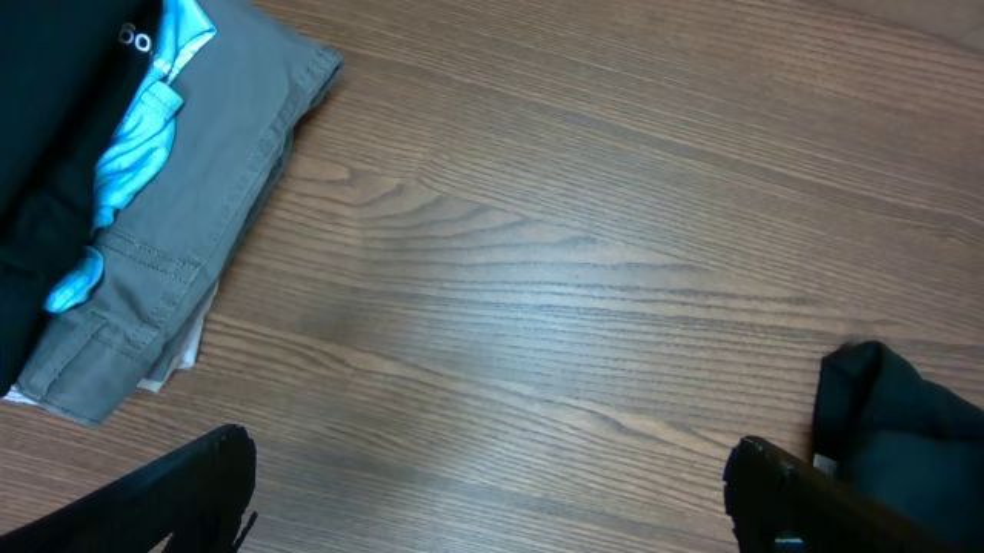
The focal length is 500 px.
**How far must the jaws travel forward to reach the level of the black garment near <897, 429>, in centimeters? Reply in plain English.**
The black garment near <897, 429> lies ahead of the gripper tips, along the gripper axis, by 20.0 cm.

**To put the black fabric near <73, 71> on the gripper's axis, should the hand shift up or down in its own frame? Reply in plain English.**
For pointing at the black fabric near <73, 71>, the required vertical shift in the gripper's frame is up.

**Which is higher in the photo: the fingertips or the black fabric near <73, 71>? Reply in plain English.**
The black fabric near <73, 71> is higher in the photo.

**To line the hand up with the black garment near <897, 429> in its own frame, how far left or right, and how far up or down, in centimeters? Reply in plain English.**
The alignment correction needed for the black garment near <897, 429> in gripper coordinates is 28.9 cm to the right and 18.0 cm down.

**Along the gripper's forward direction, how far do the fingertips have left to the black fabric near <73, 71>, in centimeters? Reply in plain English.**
The black fabric near <73, 71> lies ahead of the gripper tips, along the gripper axis, by 18.3 cm.

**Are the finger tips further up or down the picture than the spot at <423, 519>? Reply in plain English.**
In the picture, the finger tips appear further up.

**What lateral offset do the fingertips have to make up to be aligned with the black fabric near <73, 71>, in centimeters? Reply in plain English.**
The sideways correction needed to align the end effector with the black fabric near <73, 71> is 20.0 cm to the left.

